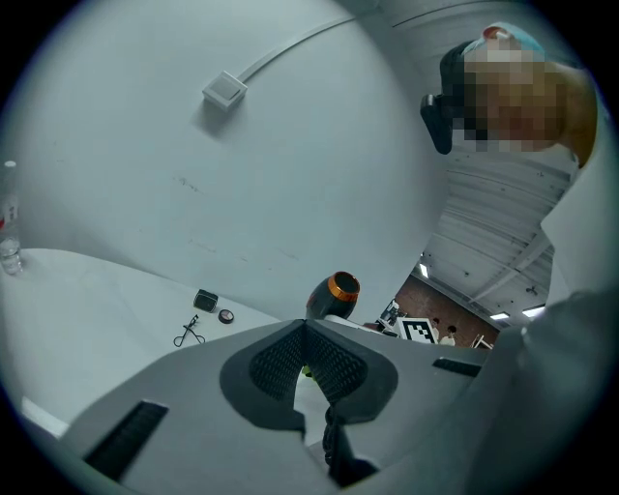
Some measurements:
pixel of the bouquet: Not in the image
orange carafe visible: No
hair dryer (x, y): (333, 294)
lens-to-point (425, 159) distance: 32.4 inches
